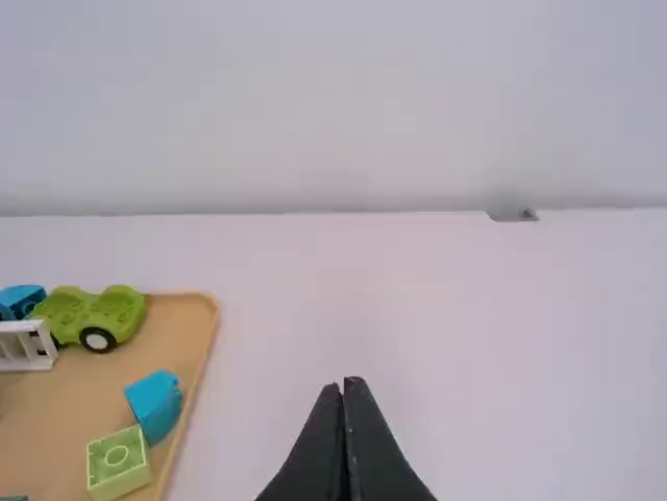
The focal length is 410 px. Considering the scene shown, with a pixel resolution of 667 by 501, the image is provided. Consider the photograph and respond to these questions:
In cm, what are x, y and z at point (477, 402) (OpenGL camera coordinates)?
(10.3, -11.3, -30.9)

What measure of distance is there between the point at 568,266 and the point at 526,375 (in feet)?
0.612

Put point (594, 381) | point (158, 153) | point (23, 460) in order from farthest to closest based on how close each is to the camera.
1. point (158, 153)
2. point (594, 381)
3. point (23, 460)

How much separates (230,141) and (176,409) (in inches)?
14.15

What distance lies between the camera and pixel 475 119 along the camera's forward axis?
529 millimetres

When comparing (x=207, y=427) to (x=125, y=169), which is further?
(x=125, y=169)

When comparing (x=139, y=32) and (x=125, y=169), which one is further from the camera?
(x=125, y=169)

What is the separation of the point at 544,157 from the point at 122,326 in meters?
0.550

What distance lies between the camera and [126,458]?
24.6 cm

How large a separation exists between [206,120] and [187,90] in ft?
0.136

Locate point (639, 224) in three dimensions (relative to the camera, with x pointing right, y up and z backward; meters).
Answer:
(0.396, 0.039, -0.537)

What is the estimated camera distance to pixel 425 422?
0.295 meters

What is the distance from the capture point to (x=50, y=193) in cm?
56.6

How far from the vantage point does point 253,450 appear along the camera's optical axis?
0.278 m

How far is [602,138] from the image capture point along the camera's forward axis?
0.546 metres

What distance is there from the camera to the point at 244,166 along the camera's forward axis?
1.816ft

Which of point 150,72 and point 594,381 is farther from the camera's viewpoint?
point 150,72

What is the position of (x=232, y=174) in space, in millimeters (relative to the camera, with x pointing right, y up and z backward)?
(-151, 110, -560)

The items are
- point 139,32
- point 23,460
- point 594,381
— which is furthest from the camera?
point 139,32

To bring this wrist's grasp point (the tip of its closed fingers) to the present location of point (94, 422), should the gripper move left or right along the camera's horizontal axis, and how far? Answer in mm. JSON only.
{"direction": "left", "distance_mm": 181}

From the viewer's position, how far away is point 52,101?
19.77 inches

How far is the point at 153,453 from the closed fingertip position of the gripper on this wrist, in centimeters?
23.9

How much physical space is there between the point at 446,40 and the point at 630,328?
1.207 feet

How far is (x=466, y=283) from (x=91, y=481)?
355mm

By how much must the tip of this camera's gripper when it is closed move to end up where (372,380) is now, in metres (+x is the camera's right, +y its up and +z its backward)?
(0.024, -0.067, -0.232)

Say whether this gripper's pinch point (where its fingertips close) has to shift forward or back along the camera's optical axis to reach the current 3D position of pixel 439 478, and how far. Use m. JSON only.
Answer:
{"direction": "forward", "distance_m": 0.167}

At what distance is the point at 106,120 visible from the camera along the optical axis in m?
0.516
